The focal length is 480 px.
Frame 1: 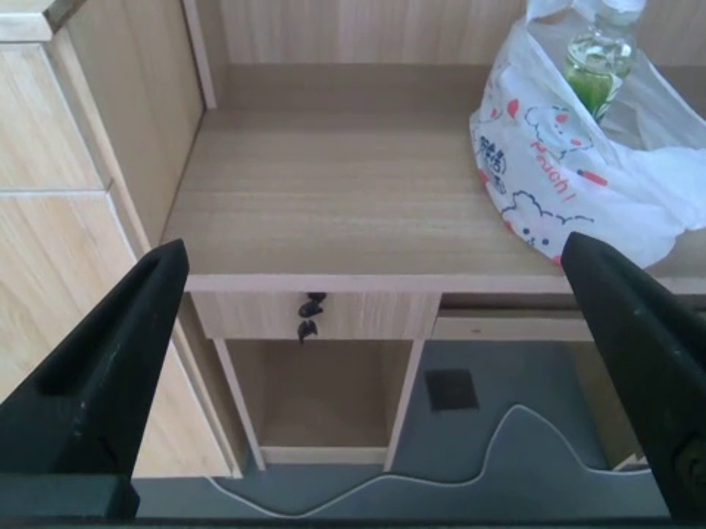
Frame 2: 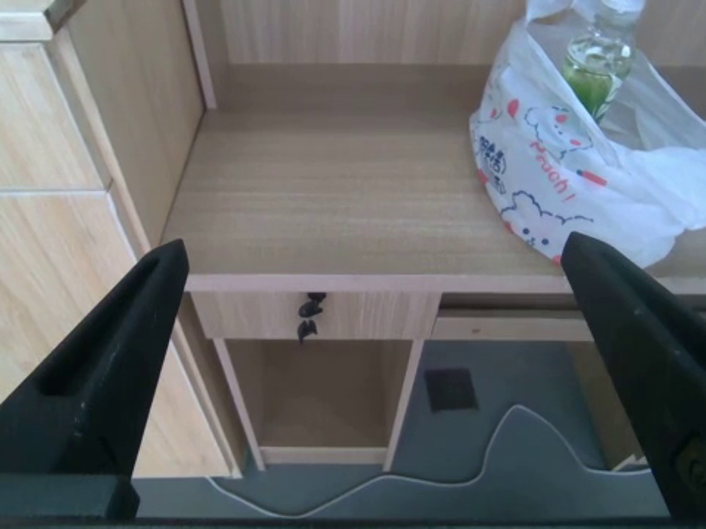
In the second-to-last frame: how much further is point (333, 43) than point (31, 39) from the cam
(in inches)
It's 15.5 inches farther away.
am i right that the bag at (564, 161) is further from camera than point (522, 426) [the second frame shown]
Nope.
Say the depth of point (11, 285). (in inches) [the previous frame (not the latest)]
18.8 inches, roughly.
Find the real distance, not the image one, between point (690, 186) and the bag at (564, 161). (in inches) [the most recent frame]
It comes to 4.0 inches.
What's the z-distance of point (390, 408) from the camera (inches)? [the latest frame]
Point (390, 408) sits about 32.0 inches away.
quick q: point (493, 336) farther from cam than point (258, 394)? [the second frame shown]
Nope.
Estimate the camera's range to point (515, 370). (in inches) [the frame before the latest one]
42.5 inches, roughly.
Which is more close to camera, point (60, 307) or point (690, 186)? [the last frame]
Point (690, 186) is in front.
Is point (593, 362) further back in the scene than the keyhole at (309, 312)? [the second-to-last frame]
Yep.
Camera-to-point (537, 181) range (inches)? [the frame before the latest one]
The depth is 18.7 inches.
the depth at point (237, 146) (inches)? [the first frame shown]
23.5 inches.
